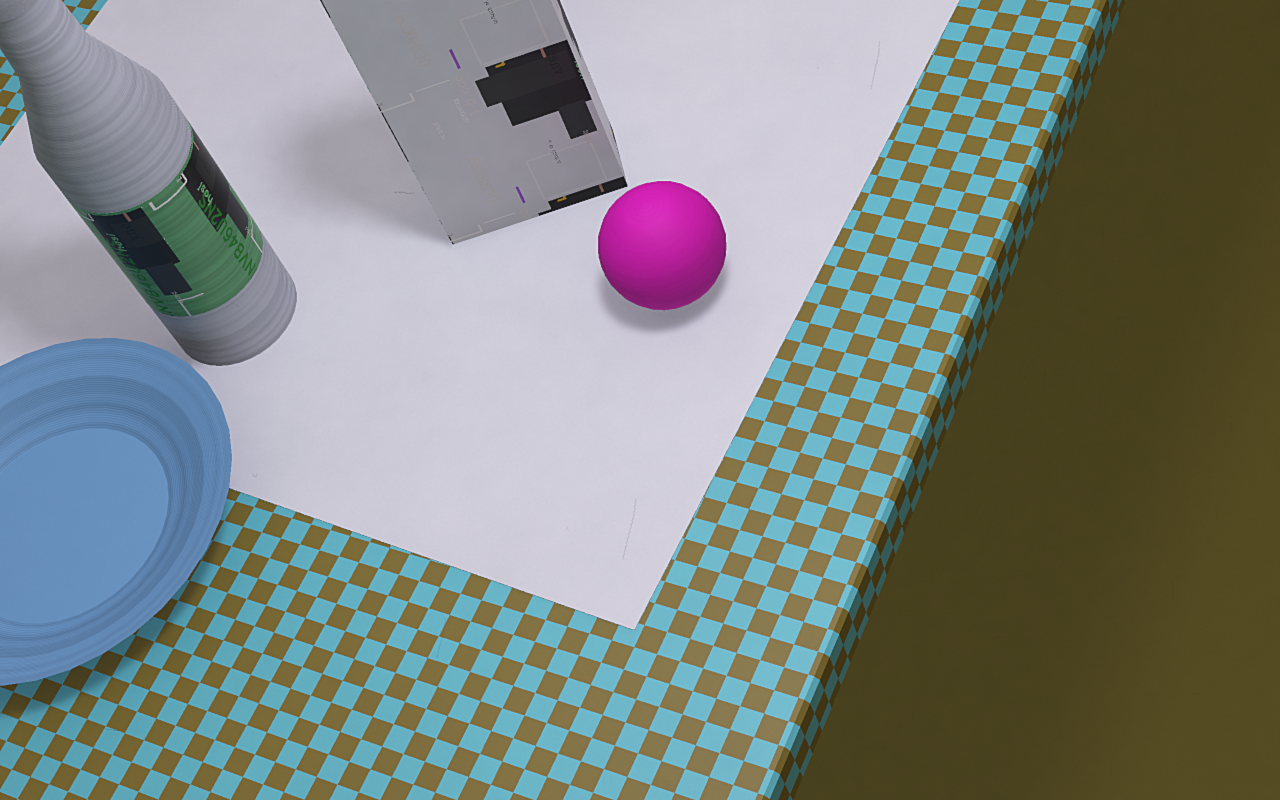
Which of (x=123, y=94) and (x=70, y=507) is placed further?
(x=70, y=507)

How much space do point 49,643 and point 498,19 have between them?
12.68 inches

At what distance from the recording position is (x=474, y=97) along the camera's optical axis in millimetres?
890

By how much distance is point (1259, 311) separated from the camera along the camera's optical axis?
1771 mm

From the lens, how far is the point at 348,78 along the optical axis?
1039mm

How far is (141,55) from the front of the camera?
3.566ft

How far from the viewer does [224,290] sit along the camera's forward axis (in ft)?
3.02

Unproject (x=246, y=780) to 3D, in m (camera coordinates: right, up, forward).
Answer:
(-0.157, -0.152, 0.838)

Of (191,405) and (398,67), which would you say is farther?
(191,405)

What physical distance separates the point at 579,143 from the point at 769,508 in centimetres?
19.3

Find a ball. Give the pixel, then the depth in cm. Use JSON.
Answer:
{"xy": [662, 245], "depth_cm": 86.8}

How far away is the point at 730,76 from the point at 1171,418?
0.88 m

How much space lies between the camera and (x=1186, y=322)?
178.3 cm

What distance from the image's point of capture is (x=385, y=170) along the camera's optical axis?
1.00 metres

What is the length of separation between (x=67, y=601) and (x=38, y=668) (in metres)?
0.04

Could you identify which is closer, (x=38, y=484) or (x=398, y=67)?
(x=398, y=67)

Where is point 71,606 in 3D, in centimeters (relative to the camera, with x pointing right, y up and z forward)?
(-24.4, -8.9, 90.1)

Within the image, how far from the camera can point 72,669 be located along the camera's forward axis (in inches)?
35.00
